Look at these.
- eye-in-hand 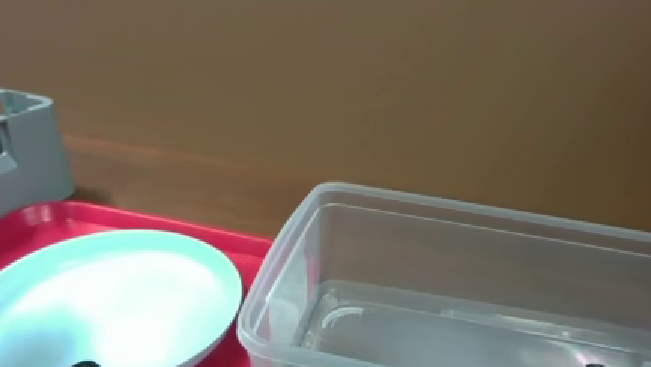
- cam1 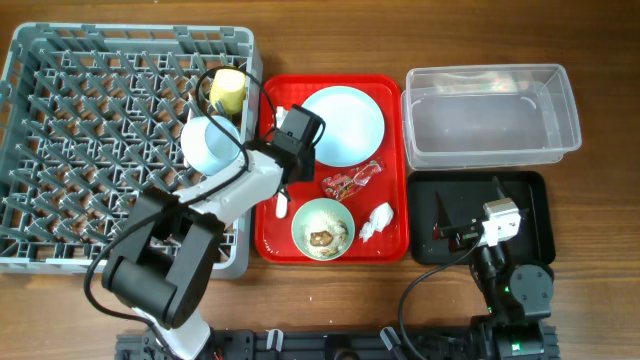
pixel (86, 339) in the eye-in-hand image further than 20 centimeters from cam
Yes.
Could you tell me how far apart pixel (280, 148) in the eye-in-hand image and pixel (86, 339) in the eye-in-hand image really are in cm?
35.9
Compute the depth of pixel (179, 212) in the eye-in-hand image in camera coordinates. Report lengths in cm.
51.6
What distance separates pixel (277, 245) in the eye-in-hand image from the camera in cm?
28.5
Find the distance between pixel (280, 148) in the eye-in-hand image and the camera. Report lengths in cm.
64.3
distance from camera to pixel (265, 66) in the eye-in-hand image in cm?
60.3
